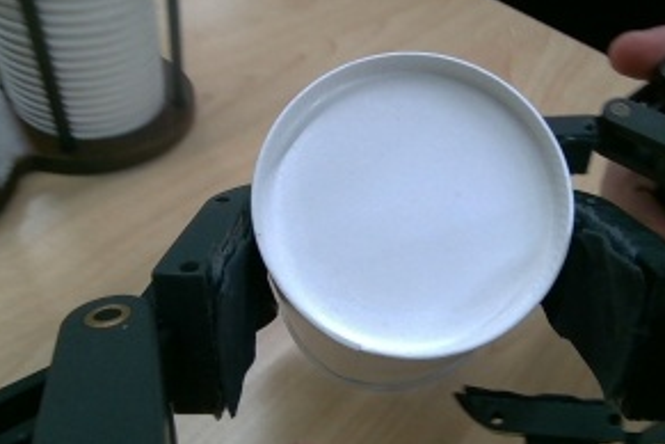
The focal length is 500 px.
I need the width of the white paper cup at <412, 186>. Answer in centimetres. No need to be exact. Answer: Around 6 centimetres
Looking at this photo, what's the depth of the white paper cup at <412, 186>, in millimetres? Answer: Around 92 millimetres
